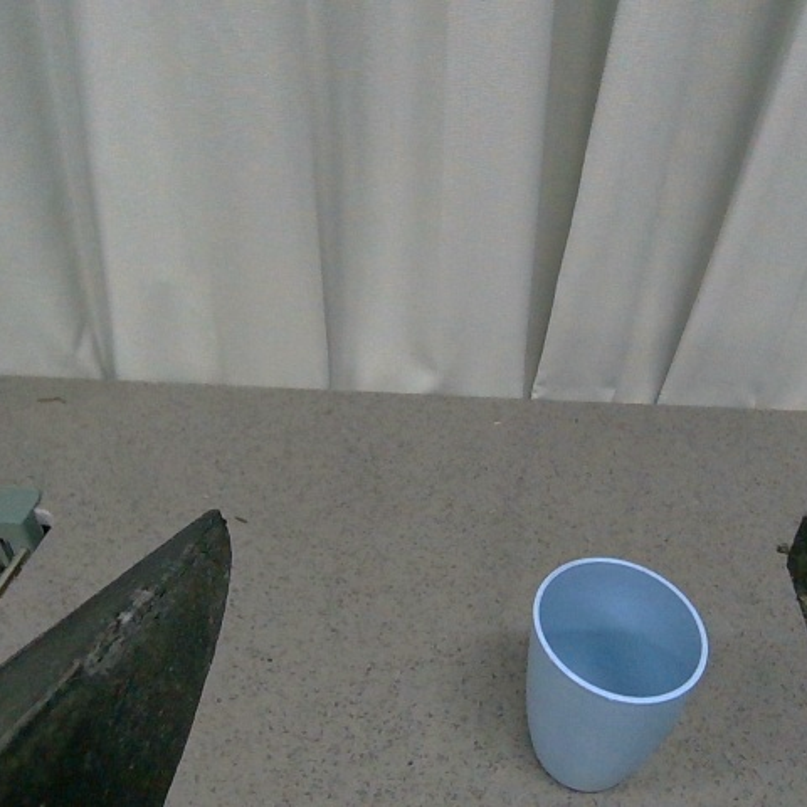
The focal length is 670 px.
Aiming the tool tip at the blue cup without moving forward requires 8.3cm right and 21.4cm down.
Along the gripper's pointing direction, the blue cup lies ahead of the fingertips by 16.9cm.
